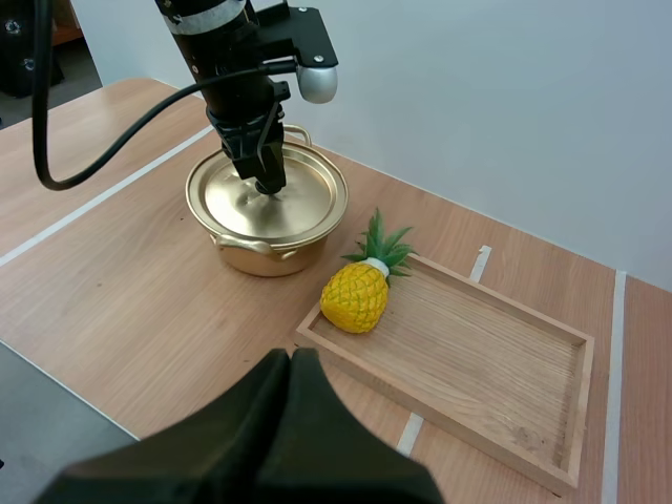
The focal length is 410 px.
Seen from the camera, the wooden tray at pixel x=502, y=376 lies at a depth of 39.0 cm.
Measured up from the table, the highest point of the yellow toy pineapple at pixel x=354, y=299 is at 6.6 cm.
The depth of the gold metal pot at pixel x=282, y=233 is 40.0 cm.
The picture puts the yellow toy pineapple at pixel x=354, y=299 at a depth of 36.5 cm.
